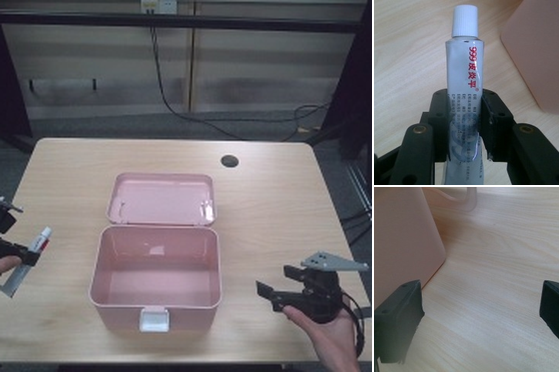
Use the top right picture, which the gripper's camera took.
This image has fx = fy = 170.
Prompt: From the camera, how far is the surface at (444,78)?
a) 23 cm
b) 13 cm
Response: a

Prompt: Do you think the surface at (483,27) or the surface at (537,10) is closer to the camera?
a) the surface at (483,27)
b) the surface at (537,10)
Response: b

Prompt: Of the two, the surface at (398,94) and the surface at (473,132), which one is farther back?
a) the surface at (473,132)
b) the surface at (398,94)
Response: b

Prompt: What distance separates the surface at (532,130) from the camera?
a) 8 cm
b) 12 cm
Response: a

Prompt: How far off is the surface at (443,80) from whoever took this picture?
a) 23 cm
b) 14 cm
Response: a

